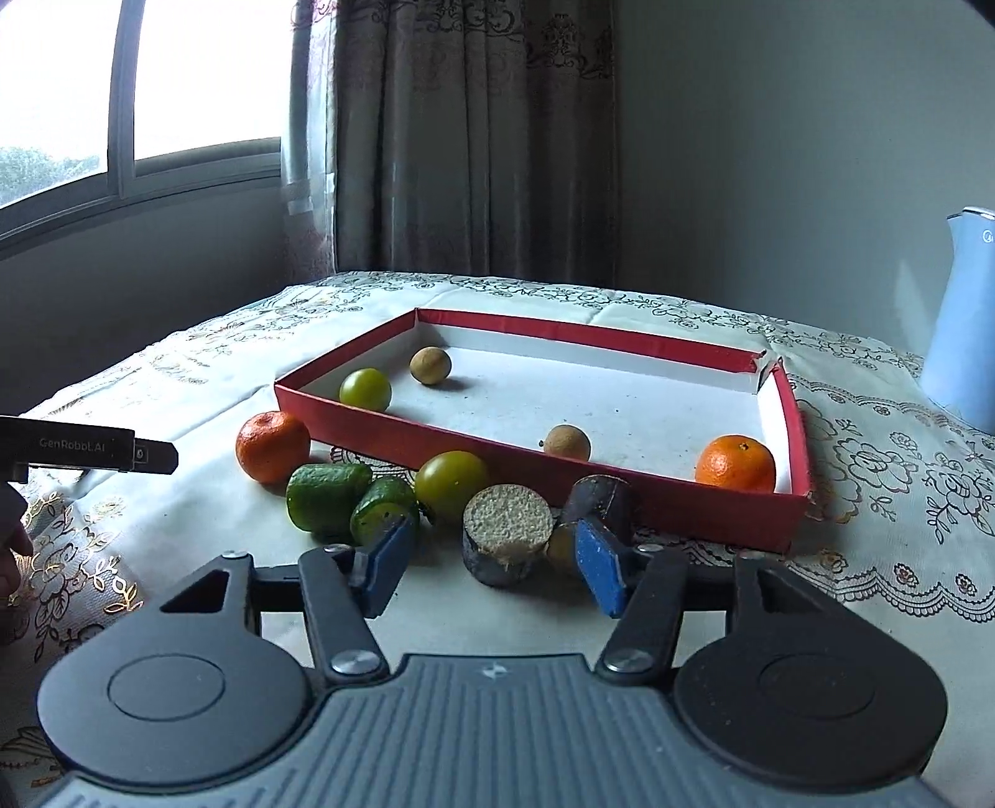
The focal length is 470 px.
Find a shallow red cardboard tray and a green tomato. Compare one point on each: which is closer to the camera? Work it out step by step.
Shallow red cardboard tray: pixel (671, 506), depth ~ 20.2 cm
Green tomato: pixel (364, 388), depth ~ 28.9 cm
Compare the depths: 20.2 < 28.9
Closer to the camera: shallow red cardboard tray
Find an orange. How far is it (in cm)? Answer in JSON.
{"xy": [274, 441], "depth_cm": 23.4}
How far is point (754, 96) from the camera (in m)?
0.82
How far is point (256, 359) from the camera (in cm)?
41.0
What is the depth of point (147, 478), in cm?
23.7
